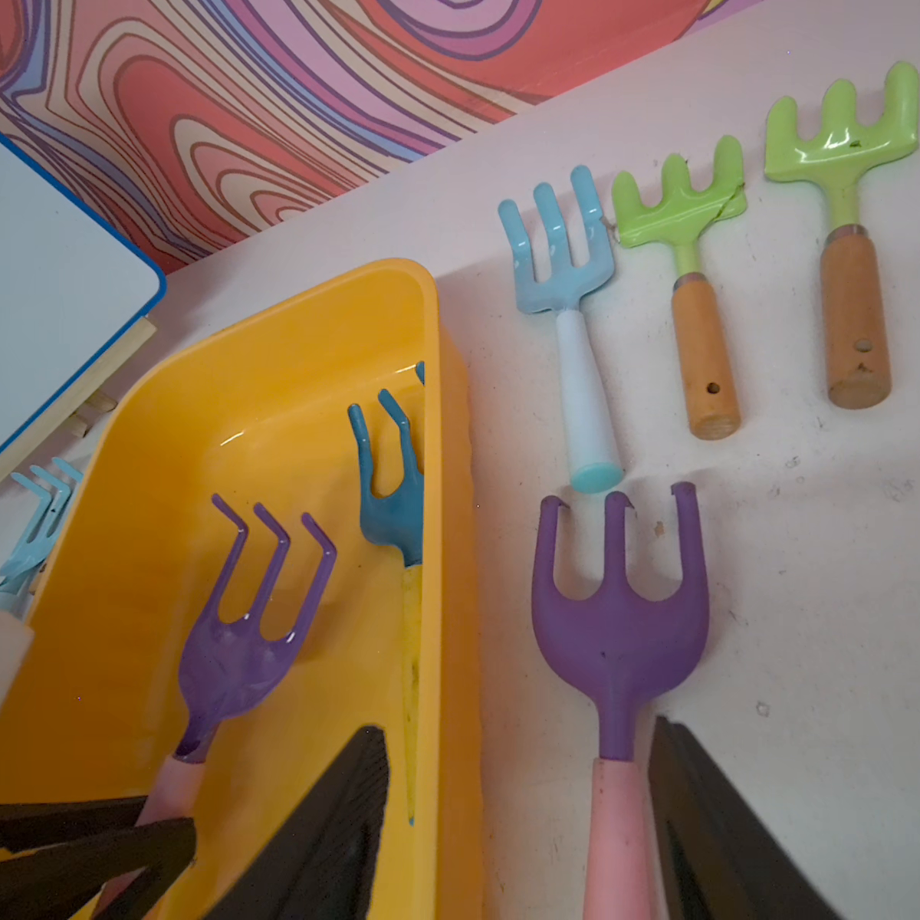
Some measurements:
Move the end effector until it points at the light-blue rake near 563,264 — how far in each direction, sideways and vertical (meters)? 0.019 right, 0.044 up
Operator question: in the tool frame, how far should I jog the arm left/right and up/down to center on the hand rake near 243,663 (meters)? 0.139 left, 0.104 down
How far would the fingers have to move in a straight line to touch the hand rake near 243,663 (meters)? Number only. 0.209
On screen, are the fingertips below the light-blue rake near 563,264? yes
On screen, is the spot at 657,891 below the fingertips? yes
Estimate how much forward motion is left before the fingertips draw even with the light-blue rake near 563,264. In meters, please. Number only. 0.287
